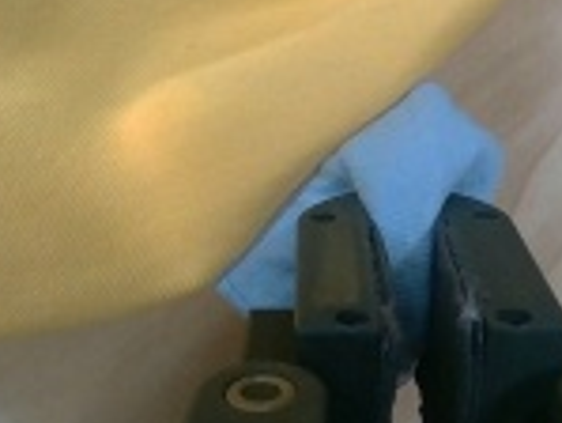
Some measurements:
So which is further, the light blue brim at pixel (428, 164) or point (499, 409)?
The light blue brim at pixel (428, 164)
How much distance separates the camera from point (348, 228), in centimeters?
Roughly 10.0 cm
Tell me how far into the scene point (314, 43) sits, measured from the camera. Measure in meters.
Roughly 0.106 m
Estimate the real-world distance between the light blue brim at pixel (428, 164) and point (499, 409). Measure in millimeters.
Roughly 39 mm
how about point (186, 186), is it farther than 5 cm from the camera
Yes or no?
Yes
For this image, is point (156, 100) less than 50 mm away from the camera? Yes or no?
No
